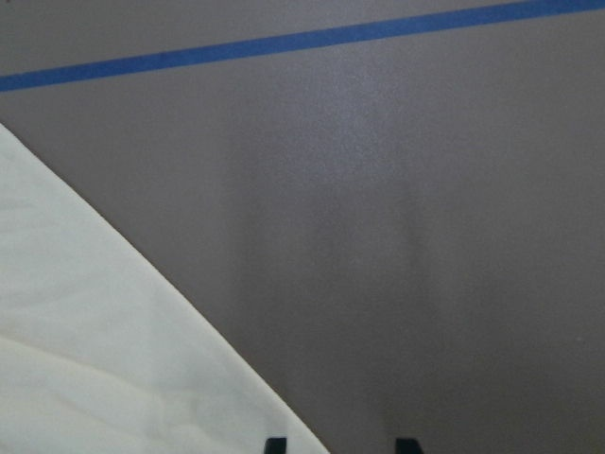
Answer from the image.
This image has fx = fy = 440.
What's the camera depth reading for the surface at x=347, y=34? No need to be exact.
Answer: 217 mm.
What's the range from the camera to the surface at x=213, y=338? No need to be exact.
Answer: 183 mm.
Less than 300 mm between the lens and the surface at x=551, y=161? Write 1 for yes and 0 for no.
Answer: 1
